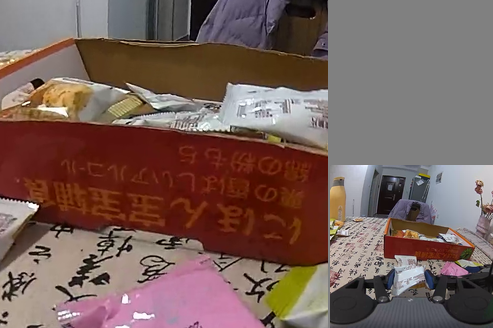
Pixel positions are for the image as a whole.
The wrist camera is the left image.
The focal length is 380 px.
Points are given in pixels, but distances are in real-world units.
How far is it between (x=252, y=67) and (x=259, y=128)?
19.4 cm

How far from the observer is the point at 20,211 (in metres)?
0.211

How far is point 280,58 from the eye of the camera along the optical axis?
1.143 feet

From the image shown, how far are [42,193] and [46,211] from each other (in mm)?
13

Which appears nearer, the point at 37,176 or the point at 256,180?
the point at 256,180

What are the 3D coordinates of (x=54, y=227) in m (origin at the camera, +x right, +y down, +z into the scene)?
(-0.066, 0.036, 0.220)

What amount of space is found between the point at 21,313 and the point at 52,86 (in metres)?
0.149

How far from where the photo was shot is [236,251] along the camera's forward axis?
192mm

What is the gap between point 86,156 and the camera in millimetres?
187

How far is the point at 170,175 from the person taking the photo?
179 millimetres

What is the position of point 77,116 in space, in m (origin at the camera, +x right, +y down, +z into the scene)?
(-0.053, -0.030, 0.229)

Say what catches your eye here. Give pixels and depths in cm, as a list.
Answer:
- orange box [195, 208]: 18.5 cm

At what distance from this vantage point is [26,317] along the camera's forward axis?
0.161 meters

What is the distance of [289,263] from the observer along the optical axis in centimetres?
18.5

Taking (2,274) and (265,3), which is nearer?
(2,274)

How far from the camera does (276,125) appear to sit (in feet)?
0.612

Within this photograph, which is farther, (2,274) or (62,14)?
(62,14)

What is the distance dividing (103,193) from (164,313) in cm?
7.9
